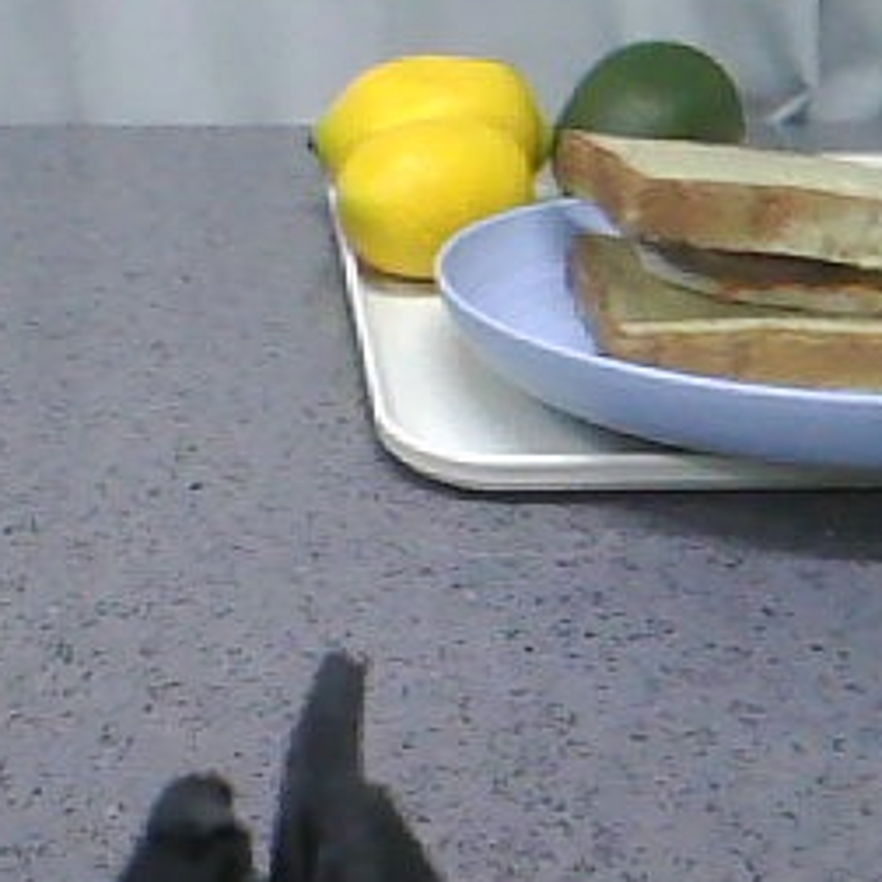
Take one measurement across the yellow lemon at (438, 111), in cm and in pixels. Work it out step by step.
Physical span ~ 8.1 cm
Edge pixels: (322, 115), (536, 108)
Span in pixels = sqrt((536 - 322)**2 + (115 - 108)**2) = 214 px
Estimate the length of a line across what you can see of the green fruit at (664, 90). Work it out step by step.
Physical span ~ 6.1 cm
Edge pixels: (580, 86), (741, 94)
Span in pixels = sqrt((741 - 580)**2 + (94 - 86)**2) = 161 px
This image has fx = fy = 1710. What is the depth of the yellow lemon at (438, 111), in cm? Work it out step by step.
Distance = focal length * physical span / span in pixels = 1710 * 8.1 / 214 = 64.7 cm
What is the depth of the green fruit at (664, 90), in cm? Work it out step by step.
Distance = focal length * physical span / span in pixels = 1710 * 6.1 / 161 = 64.8 cm
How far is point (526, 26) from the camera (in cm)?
78.6
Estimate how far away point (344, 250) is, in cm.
62.3
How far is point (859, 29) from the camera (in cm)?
78.9
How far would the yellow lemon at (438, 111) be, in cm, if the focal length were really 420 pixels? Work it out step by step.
Distance = focal length * physical span / span in pixels = 420 * 8.1 / 214 = 15.9 cm
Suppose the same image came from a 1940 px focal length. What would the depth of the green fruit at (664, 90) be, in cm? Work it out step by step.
Distance = focal length * physical span / span in pixels = 1940 * 6.1 / 161 = 73.5 cm
